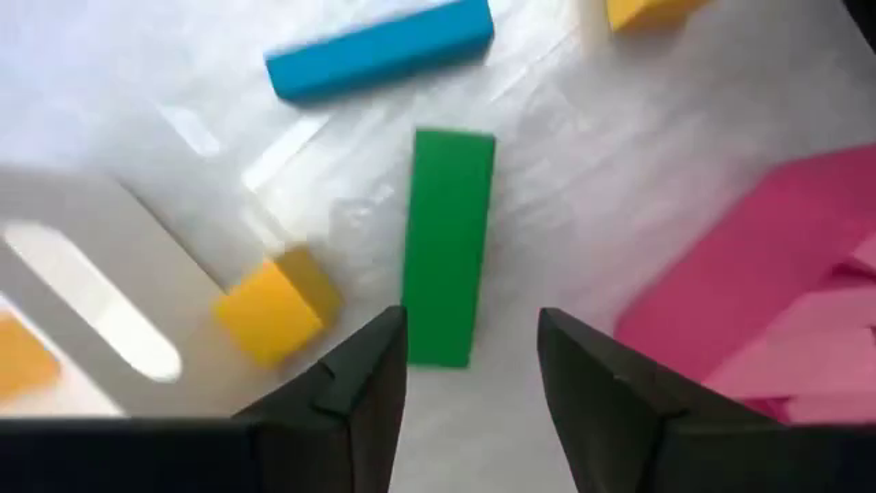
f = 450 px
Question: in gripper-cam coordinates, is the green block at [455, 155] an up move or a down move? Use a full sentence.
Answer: In the camera picture, the jaws need to travel toward the green block at [455, 155] by going up.

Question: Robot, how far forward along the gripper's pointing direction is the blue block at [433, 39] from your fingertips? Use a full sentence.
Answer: The fingertips would come level with the blue block at [433, 39] after a forward move of 63 mm.

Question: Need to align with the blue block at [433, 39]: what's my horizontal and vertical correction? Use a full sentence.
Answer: The gripper is lined up with the blue block at [433, 39] once it moves 11 mm to the left and 68 mm up.

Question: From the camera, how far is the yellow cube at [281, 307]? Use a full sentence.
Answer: From the viewpoint of this photo, the yellow cube at [281, 307] is 153 mm away.

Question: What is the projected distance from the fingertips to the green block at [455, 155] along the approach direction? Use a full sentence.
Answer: The fingertips would come level with the green block at [455, 155] after a forward move of 60 mm.

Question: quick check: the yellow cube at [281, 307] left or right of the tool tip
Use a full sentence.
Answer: To bring the tool in line with the yellow cube at [281, 307], nudge it left.

